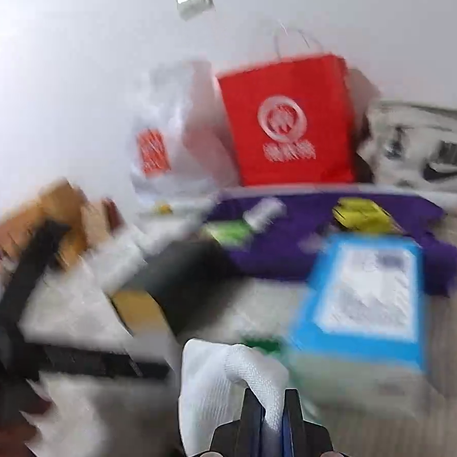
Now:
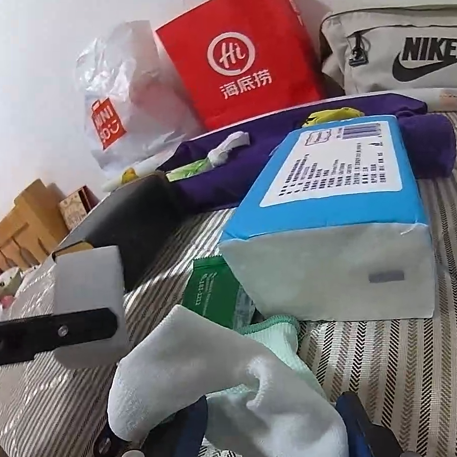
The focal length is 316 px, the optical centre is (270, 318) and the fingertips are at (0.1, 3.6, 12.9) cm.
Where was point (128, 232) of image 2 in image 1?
[181, 290]
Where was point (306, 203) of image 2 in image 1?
[347, 333]
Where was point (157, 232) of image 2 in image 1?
[200, 290]
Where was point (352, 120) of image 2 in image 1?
[383, 239]
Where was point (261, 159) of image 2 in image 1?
[302, 249]
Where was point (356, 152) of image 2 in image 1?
[385, 287]
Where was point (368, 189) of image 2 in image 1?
[392, 334]
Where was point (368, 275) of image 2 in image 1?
[379, 389]
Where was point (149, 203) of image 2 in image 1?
[203, 268]
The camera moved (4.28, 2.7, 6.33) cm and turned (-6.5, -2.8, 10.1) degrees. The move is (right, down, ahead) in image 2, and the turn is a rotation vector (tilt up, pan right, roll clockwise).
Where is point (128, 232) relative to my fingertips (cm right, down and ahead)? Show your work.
Match in image 1: (181, 290)
Lens distortion: too large to triangulate
Depth ≈ 24.7 cm
Right of the camera ≈ -12.3 cm
Down from the camera ≈ -7.5 cm
From the fingertips = (right, down, depth) - fingertips = (-12.3, -7.5, 24.7) - (0.1, 3.6, 12.9) = (-12.4, -11.1, 11.8) cm
Would the fingertips close on that exact spot? no
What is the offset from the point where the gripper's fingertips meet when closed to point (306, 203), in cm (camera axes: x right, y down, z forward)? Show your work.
Match in image 1: (347, 333)
Lens distortion: too large to triangulate
Depth ≈ 12.5 cm
Right of the camera ≈ 1.5 cm
Down from the camera ≈ -4.8 cm
From the fingertips = (right, down, depth) - fingertips = (1.5, -4.8, 12.5) - (0.1, 3.6, 12.9) = (1.4, -8.4, -0.4) cm
Would the fingertips close on that exact spot? no
